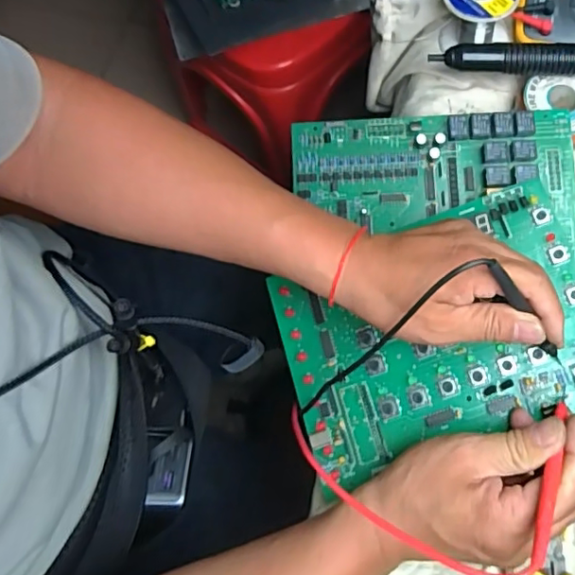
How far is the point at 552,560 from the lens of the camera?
362 mm

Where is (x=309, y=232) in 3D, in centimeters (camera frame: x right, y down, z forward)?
(1.8, -3.8, 34.8)

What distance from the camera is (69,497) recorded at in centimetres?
41.7

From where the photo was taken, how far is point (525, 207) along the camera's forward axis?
14.38 inches

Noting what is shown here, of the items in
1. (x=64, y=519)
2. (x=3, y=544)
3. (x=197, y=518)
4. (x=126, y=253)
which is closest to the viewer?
(x=3, y=544)

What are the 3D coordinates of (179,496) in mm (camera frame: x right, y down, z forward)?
(-68, 143, 449)

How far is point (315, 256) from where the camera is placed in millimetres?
344

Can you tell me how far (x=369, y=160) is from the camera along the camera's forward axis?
42.9cm

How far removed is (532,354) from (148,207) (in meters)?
0.269

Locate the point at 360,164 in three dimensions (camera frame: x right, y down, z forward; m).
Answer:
(0.062, -0.103, 0.431)

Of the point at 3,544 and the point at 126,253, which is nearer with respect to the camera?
the point at 3,544

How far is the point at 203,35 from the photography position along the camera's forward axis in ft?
2.308

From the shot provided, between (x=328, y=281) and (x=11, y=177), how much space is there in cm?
19.8

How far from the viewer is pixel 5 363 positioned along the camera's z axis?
0.372 meters

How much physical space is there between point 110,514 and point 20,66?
293mm

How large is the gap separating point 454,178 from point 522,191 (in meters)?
0.063

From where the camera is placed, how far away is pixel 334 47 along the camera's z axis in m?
0.756

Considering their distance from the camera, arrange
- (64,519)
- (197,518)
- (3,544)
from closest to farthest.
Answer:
(3,544) → (64,519) → (197,518)

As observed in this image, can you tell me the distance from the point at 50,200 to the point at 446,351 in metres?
0.274

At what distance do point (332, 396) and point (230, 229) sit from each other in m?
0.140

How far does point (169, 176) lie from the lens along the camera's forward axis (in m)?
0.357

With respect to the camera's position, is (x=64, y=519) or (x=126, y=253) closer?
(x=64, y=519)

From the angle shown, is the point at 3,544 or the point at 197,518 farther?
the point at 197,518
